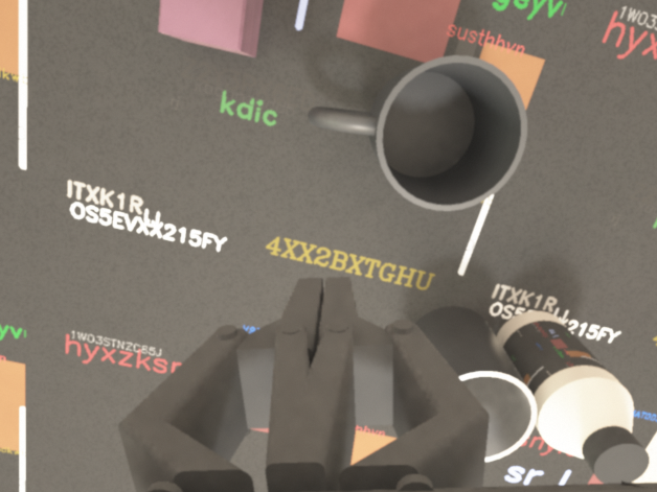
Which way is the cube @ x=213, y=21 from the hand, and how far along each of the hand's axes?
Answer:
6.4 cm to the left, 10.2 cm up, 12.8 cm forward
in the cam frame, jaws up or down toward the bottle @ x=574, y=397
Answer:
Down
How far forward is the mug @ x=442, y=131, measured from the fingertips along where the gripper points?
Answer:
16.9 cm
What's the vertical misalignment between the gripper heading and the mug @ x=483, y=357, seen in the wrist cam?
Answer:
9.0 cm down
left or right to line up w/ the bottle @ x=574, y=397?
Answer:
Right
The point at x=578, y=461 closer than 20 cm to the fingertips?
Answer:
Nope
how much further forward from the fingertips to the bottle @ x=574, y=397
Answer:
8.4 cm
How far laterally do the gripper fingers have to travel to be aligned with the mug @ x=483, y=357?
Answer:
9.2 cm to the right
